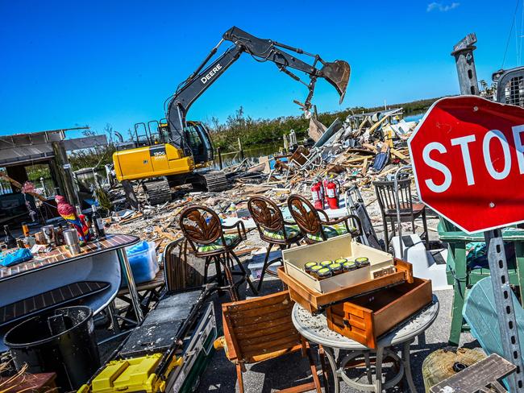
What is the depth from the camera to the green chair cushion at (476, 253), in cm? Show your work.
Opposite edges: (476, 242), (476, 261)
Actual span across the view ≈ 17.4 cm
Span in pixels = 261 - 242 = 19 px
Focal length ≈ 350 px
Depth = focal length × actual span / span in pixels = 350 × 17.4 / 19 = 320.5 cm
